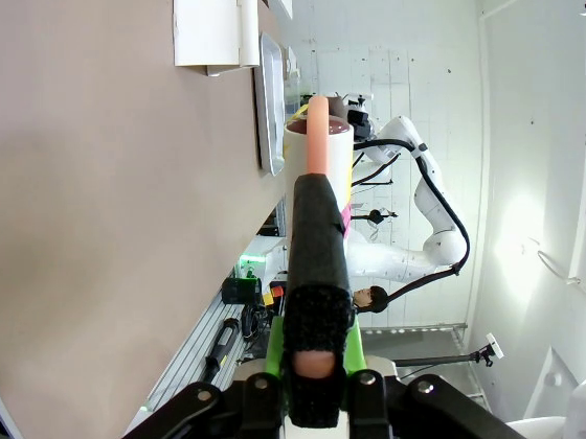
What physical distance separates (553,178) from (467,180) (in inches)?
57.54

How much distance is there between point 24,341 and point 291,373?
196 mm

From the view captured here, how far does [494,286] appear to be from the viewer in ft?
11.194

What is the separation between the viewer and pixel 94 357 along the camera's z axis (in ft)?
0.882

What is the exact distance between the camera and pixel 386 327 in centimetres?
436.3

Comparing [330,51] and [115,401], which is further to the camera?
[330,51]

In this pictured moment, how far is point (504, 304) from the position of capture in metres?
3.138

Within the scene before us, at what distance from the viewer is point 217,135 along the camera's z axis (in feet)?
1.949

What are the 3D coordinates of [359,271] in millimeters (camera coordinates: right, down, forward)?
(200, 155, 1122)

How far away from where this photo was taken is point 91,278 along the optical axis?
0.902 feet

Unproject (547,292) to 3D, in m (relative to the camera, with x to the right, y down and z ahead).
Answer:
(1.902, 0.545, 2.358)

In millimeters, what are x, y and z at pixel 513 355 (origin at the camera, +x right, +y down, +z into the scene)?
(1955, 1210, 2828)

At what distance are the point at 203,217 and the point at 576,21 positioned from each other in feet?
8.442

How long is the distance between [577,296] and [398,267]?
1.797m

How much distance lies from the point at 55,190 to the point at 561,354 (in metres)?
2.902

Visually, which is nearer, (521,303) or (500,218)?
(521,303)

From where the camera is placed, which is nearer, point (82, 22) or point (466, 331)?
point (82, 22)

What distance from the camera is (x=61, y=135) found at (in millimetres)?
238

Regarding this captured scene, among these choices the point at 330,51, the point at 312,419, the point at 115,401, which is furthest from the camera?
the point at 330,51

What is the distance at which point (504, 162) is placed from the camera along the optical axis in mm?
3163

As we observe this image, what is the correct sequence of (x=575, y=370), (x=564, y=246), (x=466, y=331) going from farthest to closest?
1. (x=466, y=331)
2. (x=564, y=246)
3. (x=575, y=370)

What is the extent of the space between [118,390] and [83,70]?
27.8cm

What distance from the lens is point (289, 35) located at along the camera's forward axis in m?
3.632
